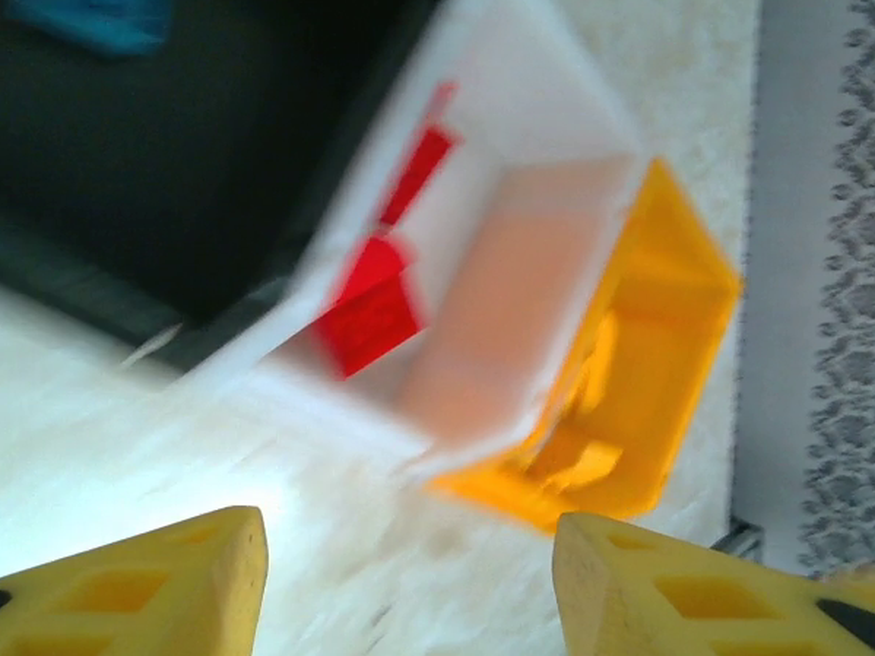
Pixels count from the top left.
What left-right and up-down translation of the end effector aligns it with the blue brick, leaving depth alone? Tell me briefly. Adjust 9.5 cm left and 8.3 cm up.
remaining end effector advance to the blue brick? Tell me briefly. Around 12.7 cm forward.
